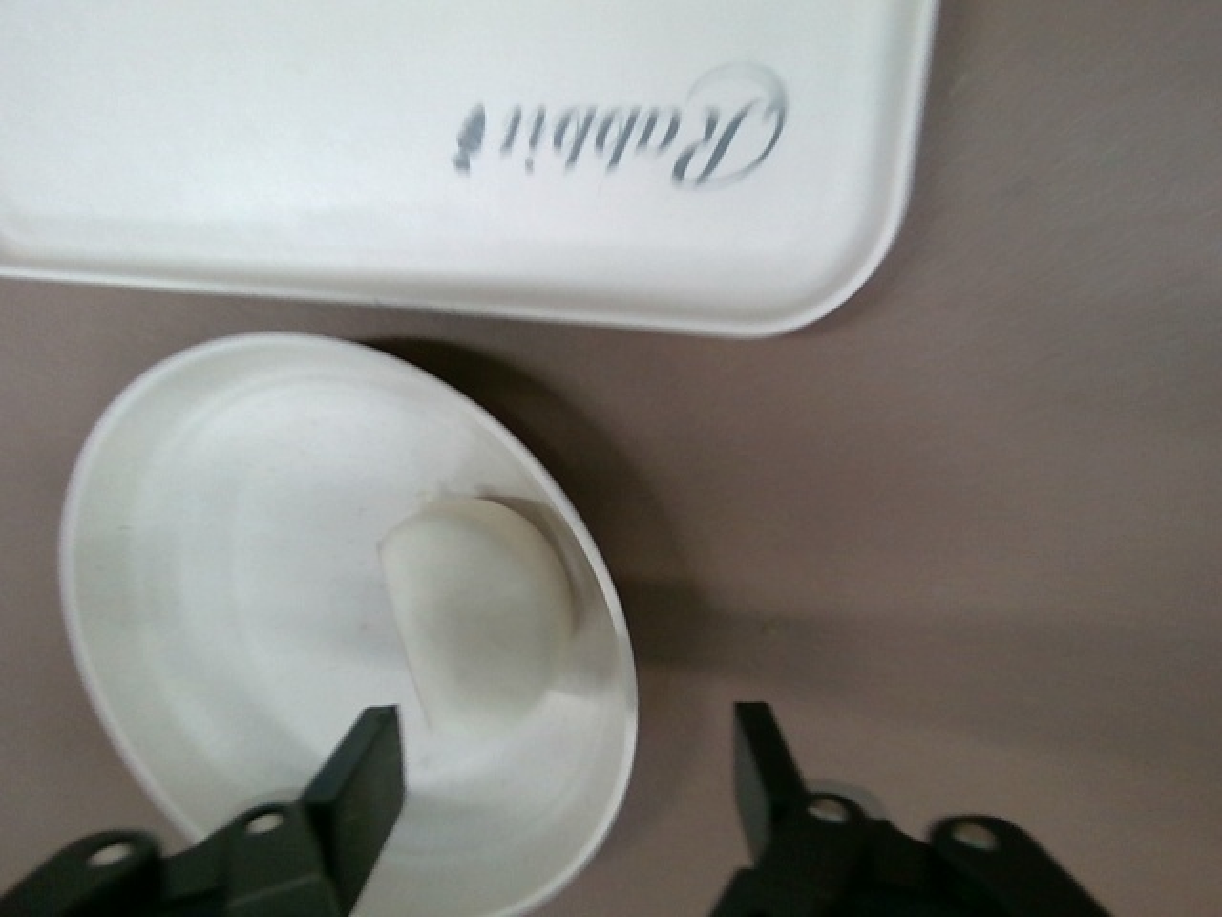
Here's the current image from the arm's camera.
What's the actual width across the bun, in cm? Leave out the unit. -> 5.5
I want to know how far the bun at (480, 608) is from the plate at (212, 574). Measure in cm. Leave out the unit. -> 10.5
